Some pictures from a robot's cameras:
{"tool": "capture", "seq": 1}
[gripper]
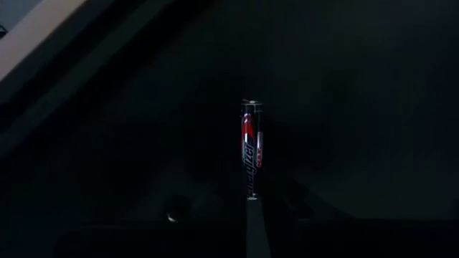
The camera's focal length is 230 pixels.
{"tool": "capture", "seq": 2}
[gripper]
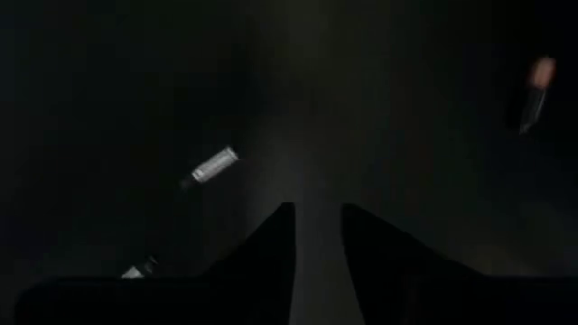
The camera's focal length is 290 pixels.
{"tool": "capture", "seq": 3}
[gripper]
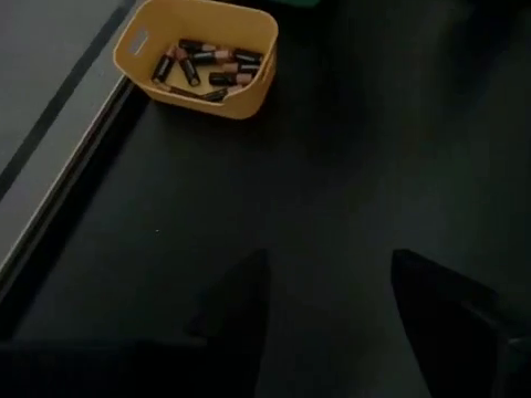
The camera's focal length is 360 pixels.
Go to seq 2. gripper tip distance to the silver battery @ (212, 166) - 11.7 cm.
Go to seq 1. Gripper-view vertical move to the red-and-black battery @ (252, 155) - Up.
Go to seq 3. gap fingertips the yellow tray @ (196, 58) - 36.4 cm.
